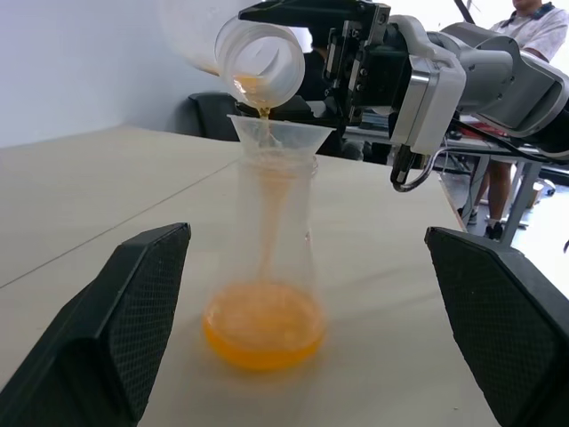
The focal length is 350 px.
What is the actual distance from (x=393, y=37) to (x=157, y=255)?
0.18m

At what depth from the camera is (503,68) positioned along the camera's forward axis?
0.24m

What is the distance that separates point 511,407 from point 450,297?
27 millimetres

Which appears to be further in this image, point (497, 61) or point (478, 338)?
point (497, 61)

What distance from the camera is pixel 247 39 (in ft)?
0.59

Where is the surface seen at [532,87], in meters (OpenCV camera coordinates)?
(0.189, -0.097, 0.264)

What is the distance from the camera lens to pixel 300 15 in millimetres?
190

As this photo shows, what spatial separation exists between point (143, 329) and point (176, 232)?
2.9 cm

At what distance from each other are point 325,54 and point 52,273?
0.29 m

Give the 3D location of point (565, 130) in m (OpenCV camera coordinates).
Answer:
(0.241, -0.073, 0.297)

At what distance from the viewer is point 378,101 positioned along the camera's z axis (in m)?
0.20

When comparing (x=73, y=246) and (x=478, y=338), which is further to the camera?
(x=73, y=246)

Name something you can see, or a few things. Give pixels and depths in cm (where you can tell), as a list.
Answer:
- person (533, 18)
- small clear funnel (280, 138)
- thin orange stream (263, 111): 20.4 cm

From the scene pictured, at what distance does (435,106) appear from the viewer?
182 millimetres

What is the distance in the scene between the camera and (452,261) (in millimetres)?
87

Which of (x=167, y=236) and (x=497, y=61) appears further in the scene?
(x=497, y=61)

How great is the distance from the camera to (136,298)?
0.217ft

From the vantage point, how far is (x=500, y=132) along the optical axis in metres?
0.32
